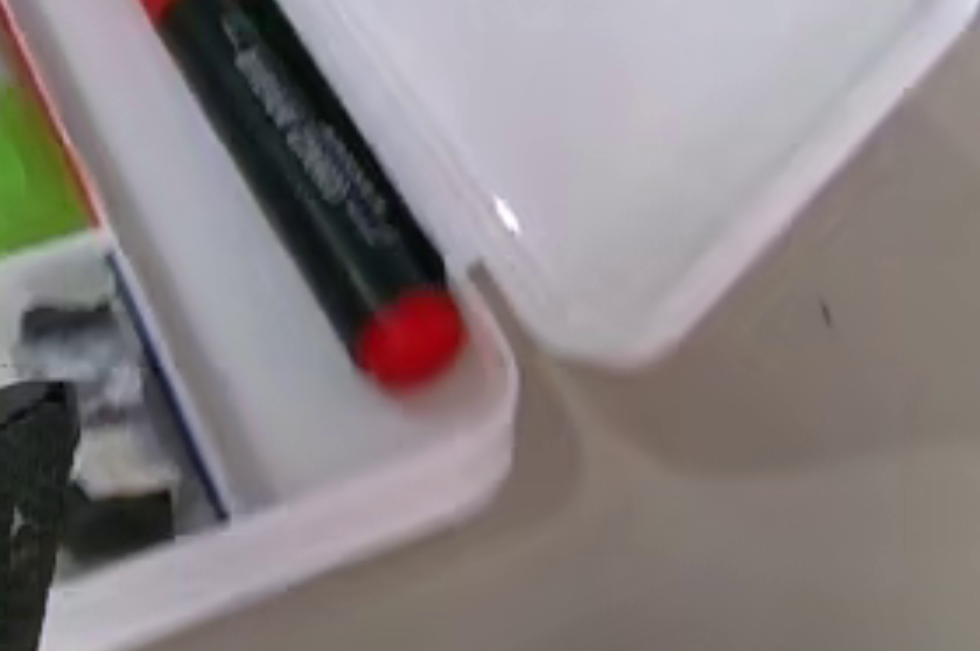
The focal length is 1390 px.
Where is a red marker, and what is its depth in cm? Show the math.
Location: (320, 187)
Edge pixels: (243, 171), (327, 120)
Size in pixels = sqrt((327 - 243)**2 + (171 - 120)**2) = 98 px
True size ~ 1.7 cm
Distance = focal length * true size / size in pixels = 1390 * 1.7 / 98 = 24.1 cm
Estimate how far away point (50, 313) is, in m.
0.222
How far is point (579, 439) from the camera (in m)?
0.225
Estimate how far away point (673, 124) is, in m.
0.210
